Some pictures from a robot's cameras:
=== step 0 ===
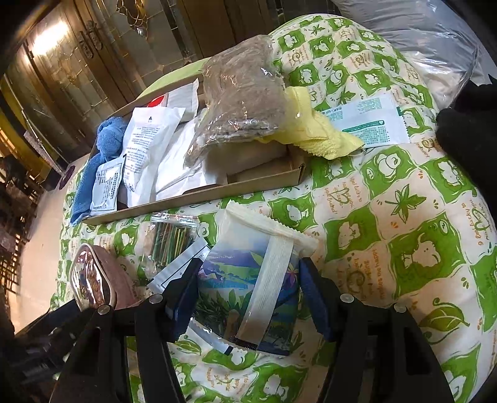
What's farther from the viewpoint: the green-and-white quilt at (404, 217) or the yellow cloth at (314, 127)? The yellow cloth.
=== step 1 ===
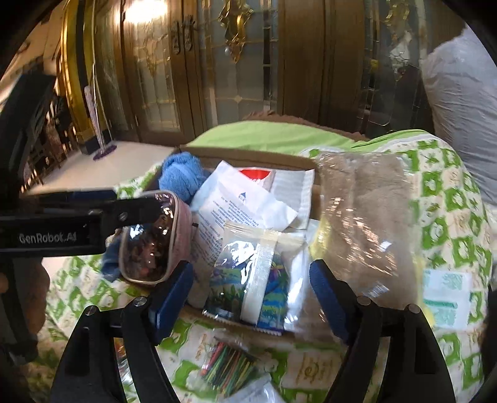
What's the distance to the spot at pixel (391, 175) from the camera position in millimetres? 141 millimeters.
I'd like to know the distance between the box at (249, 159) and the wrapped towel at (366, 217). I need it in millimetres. 165 millimeters.
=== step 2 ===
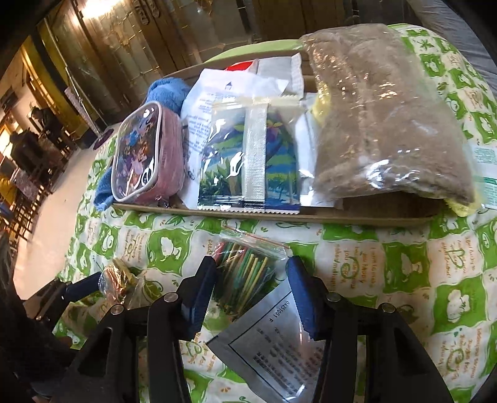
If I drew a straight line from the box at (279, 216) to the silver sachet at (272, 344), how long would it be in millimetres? 79 millimeters.
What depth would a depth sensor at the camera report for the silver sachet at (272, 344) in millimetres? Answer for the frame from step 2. 91 millimeters.
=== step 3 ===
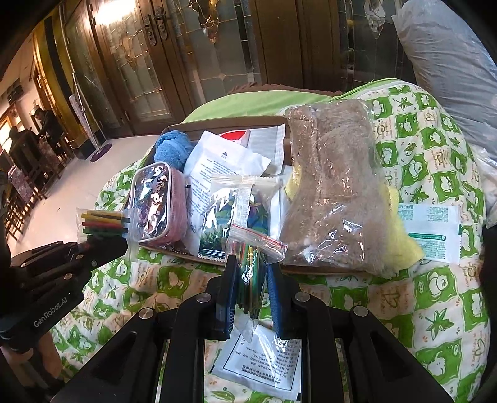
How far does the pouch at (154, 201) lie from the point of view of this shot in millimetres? 199 millimeters.
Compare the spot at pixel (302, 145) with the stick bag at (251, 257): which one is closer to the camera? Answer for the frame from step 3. The stick bag at (251, 257).
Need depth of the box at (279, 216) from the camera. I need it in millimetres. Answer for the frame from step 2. 119 millimeters.
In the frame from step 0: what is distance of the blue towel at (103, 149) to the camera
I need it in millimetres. 209 millimeters.
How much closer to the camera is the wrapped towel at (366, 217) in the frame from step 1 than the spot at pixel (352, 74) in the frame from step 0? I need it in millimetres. 25 millimeters.
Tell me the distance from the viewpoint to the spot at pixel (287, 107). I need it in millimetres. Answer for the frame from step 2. 118 millimeters.
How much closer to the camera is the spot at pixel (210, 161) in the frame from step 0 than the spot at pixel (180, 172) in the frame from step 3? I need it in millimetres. 55 millimeters.
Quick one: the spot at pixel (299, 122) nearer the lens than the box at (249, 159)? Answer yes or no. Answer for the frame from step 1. No.
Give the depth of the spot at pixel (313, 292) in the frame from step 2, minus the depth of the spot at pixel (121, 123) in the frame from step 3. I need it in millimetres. -1491 millimeters.
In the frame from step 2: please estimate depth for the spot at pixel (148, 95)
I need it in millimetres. 177 millimeters.
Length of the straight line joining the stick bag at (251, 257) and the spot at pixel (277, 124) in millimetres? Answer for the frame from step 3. 190 millimeters.
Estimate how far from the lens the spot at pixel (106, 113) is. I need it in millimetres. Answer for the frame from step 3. 1507 millimeters.
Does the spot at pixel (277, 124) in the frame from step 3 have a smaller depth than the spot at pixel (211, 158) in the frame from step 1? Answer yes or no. Yes.
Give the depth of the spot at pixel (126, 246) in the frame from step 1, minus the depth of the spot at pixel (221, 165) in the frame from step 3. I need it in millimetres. -50 millimeters.
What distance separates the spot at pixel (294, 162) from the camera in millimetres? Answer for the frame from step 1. 229 millimeters.
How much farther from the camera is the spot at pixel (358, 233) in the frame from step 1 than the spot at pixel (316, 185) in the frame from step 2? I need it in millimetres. 30 millimeters.
